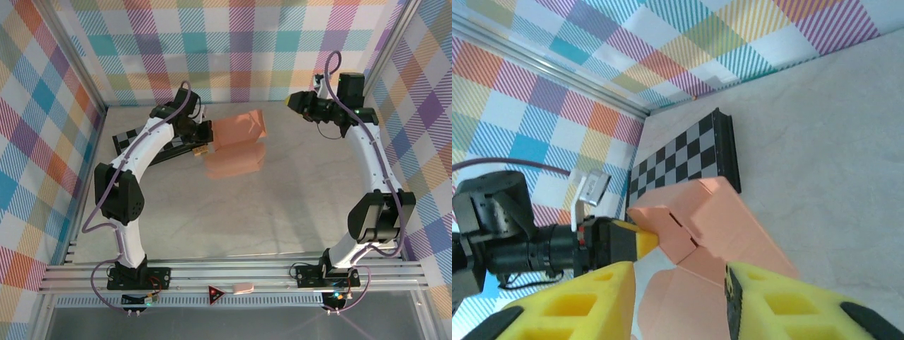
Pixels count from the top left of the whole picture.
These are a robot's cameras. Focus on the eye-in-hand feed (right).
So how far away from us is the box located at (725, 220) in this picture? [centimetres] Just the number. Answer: 20.8
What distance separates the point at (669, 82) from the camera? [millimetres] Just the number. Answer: 719
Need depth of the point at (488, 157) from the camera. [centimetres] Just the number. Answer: 71.4
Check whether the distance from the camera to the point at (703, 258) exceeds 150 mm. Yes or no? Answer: Yes
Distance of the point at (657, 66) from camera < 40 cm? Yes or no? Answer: No
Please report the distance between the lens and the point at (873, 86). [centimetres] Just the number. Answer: 37.6
